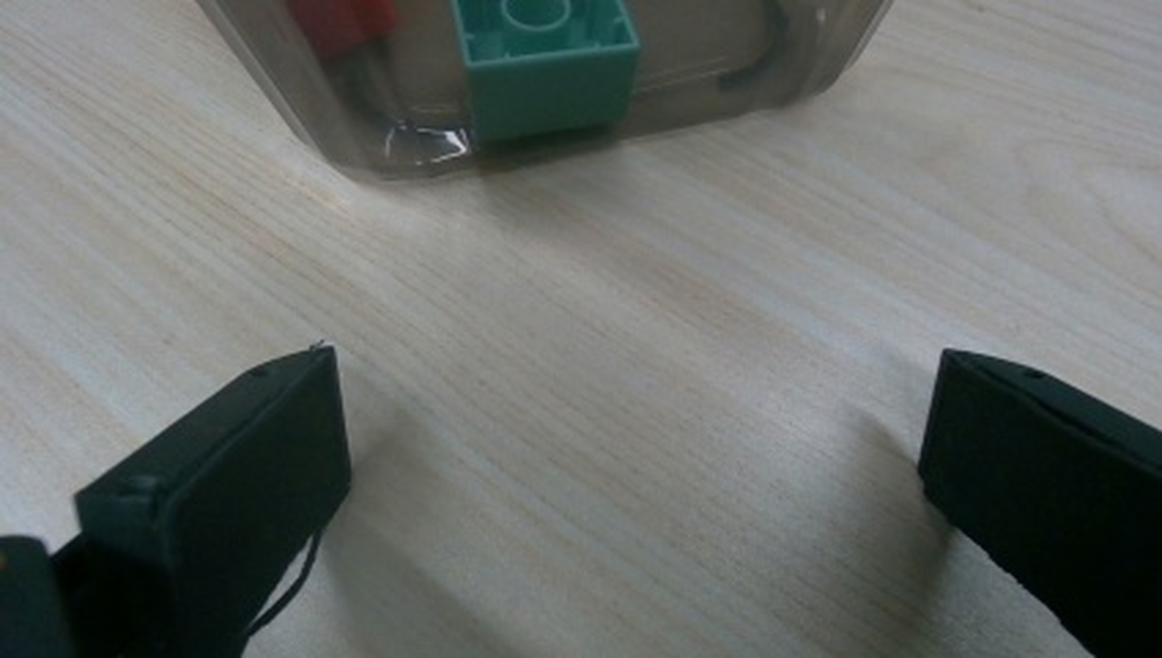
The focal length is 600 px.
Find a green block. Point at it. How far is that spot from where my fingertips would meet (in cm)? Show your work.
Where the fingertips would meet: at (627, 363), depth ≈ 11.2 cm
Green block: at (549, 50), depth ≈ 10.9 cm
Ahead = object depth - fingertip depth = 10.9 - 11.2 = -0.3 cm
Right of the fingertips ≈ -1.4 cm
Down from the fingertips ≈ -5.8 cm
Total distance = sqrt(ahead^2 + right^2 + down^2) = sqrt((-0.3)^2 + (-1.4)^2 + (-5.8)^2) = 6.0 cm
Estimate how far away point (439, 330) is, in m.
0.109
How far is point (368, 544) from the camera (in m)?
0.092
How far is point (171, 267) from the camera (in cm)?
11.6
